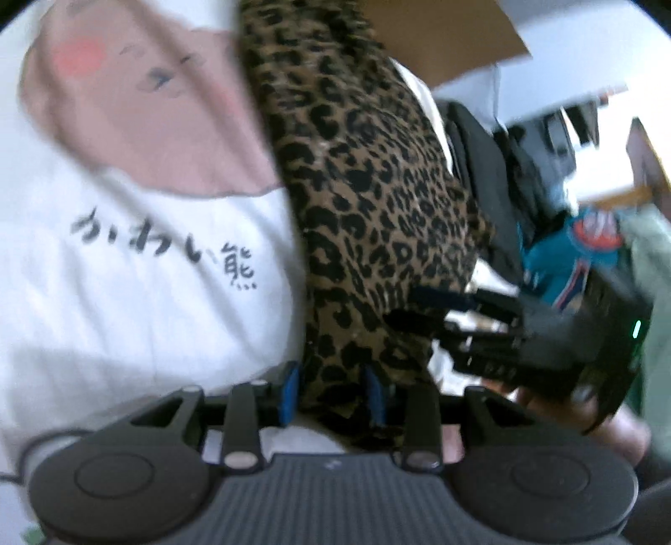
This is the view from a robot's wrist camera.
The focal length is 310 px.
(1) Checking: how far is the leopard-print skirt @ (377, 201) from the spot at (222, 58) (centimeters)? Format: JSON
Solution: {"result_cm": 15.8}
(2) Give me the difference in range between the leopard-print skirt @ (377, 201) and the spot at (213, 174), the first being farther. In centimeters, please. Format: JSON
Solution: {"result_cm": 7.3}
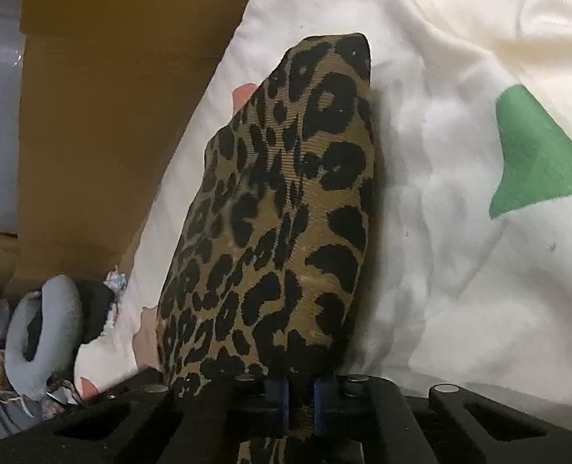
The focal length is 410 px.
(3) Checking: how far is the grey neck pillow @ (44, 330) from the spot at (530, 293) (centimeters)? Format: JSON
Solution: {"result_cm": 88.8}
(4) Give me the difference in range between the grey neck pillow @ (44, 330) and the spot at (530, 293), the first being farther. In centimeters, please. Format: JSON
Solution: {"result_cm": 64.6}
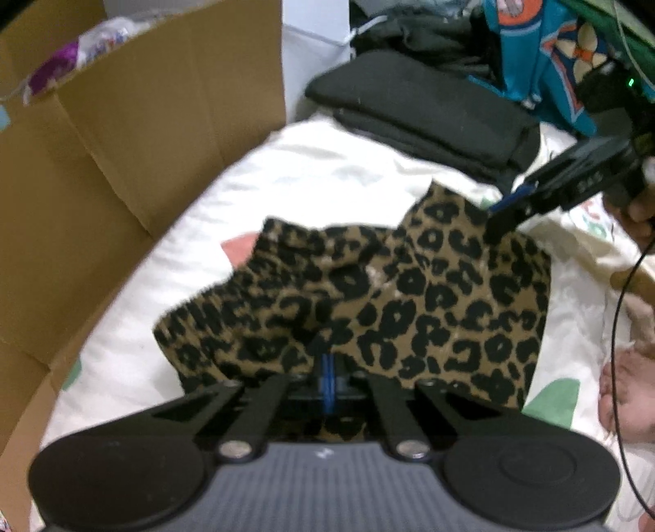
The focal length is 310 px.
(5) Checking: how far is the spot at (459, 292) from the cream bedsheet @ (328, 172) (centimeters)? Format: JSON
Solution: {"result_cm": 17.5}
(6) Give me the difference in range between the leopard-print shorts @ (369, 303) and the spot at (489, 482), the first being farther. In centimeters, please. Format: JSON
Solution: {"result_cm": 16.1}
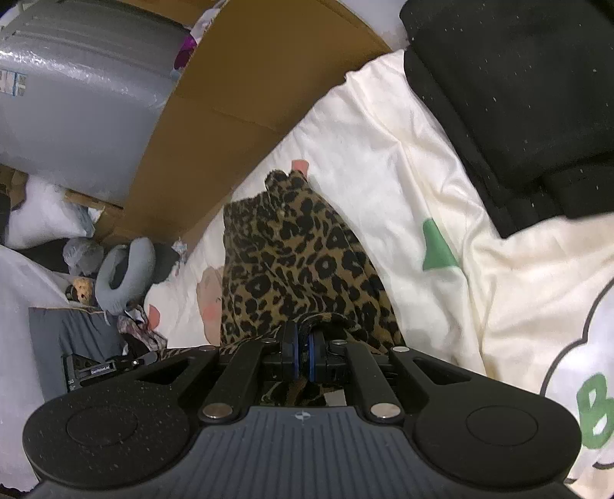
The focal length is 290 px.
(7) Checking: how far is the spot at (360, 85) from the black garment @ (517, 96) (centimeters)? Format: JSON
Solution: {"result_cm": 21.7}
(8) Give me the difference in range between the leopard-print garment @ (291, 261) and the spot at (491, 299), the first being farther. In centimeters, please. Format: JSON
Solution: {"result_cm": 14.2}
